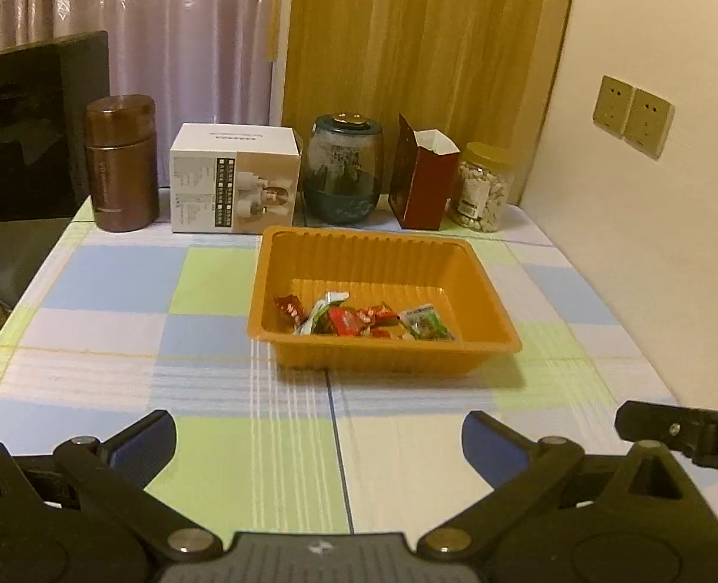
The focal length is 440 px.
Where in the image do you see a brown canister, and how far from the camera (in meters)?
(122, 162), 0.532 meters

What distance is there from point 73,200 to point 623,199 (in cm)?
100.2

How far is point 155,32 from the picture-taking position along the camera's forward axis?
1191 mm

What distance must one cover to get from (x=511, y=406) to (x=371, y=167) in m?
0.406

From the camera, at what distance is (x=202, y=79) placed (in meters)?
1.315

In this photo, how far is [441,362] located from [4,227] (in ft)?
3.078

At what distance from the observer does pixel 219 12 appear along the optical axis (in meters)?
1.178

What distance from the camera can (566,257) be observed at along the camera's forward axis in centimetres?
73.9

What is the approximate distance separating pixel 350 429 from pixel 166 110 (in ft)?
4.636

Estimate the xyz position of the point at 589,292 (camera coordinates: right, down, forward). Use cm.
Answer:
(38.0, -0.1, 65.4)

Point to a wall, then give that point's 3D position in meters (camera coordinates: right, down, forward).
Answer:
(685, 229), at (0.447, -0.088, 0.474)

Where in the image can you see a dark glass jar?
(344, 170)

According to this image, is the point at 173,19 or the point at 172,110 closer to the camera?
the point at 173,19

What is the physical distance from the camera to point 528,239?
76.3 cm

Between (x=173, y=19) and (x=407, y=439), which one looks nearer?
(x=407, y=439)

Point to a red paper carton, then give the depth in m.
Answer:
(422, 179), 0.659 m

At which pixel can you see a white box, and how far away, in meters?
[234,182], 0.580 meters

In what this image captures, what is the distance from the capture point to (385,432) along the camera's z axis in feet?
1.289

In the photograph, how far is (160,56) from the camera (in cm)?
125.1

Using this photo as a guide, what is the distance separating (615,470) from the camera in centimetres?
7.9

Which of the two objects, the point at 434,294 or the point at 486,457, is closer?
the point at 486,457

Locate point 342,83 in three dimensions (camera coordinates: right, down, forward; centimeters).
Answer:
(-2.1, -34.4, 67.2)

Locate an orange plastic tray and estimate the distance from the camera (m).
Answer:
(378, 253), 0.561 m
